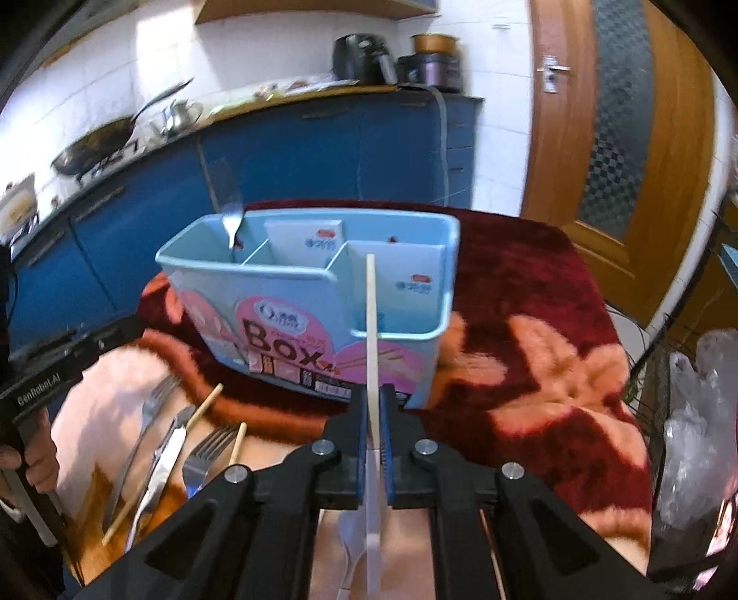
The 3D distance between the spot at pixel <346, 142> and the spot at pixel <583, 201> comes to 0.987 meters.
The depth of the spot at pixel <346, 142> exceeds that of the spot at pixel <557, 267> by 0.478 meters.
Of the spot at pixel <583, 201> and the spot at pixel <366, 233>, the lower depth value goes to the spot at pixel <366, 233>.
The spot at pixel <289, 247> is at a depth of 0.183 meters.
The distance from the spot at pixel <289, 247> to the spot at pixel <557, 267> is 0.290 meters.
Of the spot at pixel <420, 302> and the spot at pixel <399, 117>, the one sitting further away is the spot at pixel <399, 117>.
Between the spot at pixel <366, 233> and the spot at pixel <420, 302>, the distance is 0.057 meters.
